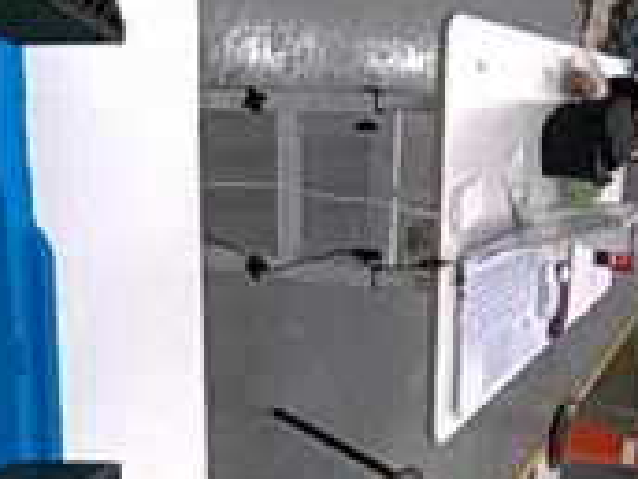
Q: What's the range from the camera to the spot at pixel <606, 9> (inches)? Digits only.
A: 174.3
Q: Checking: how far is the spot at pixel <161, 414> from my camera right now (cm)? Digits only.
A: 53.3
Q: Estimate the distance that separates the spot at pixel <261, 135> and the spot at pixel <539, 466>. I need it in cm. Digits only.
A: 342.4
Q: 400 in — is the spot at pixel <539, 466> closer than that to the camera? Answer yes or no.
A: yes
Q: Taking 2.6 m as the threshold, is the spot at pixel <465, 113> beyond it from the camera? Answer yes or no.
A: no
